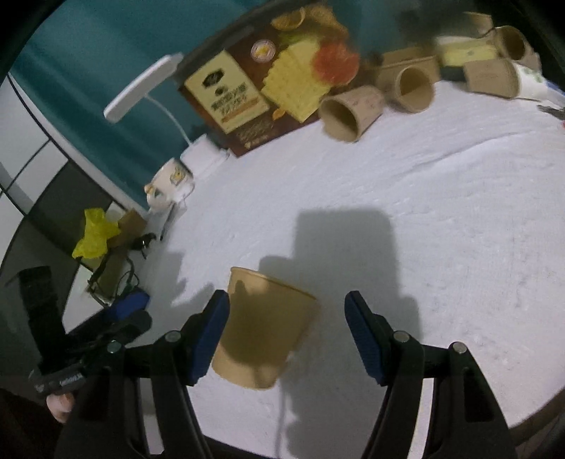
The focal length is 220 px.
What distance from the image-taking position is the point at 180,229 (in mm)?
406

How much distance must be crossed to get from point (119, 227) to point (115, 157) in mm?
244

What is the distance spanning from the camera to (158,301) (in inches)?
12.26

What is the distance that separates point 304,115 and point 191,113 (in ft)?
1.070

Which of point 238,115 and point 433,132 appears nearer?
point 433,132

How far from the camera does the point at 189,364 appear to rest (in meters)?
0.064

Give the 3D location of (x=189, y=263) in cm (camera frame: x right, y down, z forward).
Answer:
(-15.2, 4.3, 31.8)

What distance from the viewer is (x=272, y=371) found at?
0.425 ft

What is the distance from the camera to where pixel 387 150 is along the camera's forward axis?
0.767ft

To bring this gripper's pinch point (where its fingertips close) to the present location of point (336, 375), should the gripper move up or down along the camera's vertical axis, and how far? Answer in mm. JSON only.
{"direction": "down", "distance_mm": 67}

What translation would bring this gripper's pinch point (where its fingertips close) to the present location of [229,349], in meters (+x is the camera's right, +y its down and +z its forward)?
(-0.039, 0.040, 0.000)

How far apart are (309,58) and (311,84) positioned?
53 millimetres

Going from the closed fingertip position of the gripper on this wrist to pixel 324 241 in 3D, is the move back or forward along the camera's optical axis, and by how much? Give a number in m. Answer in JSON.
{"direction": "forward", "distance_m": 0.082}

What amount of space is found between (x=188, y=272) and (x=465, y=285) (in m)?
0.340

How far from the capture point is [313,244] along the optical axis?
0.711ft

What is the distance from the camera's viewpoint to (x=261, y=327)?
0.130 metres

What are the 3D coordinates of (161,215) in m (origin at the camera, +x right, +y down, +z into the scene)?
(-0.334, -0.055, 0.516)

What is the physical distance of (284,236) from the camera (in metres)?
0.245

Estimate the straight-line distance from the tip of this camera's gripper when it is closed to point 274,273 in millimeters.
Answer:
93

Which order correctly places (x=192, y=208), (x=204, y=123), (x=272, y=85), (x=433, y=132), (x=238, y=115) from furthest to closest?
(x=204, y=123) > (x=192, y=208) > (x=238, y=115) > (x=272, y=85) > (x=433, y=132)

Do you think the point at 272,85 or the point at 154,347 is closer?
the point at 154,347

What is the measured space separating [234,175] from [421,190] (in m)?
0.338

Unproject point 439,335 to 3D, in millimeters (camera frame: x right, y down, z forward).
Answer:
(107, 69, 110)

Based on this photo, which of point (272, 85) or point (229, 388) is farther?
point (272, 85)

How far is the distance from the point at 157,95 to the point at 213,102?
231 mm

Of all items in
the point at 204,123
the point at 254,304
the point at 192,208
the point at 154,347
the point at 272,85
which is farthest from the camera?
the point at 204,123

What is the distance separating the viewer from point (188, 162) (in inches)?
19.26
